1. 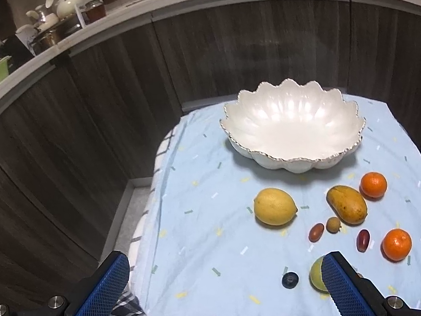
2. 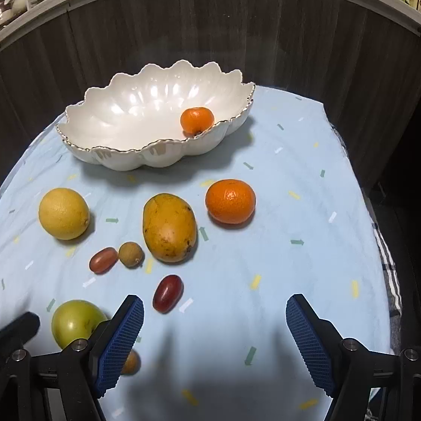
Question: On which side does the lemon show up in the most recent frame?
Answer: left

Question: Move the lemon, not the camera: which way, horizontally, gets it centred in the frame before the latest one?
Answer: left

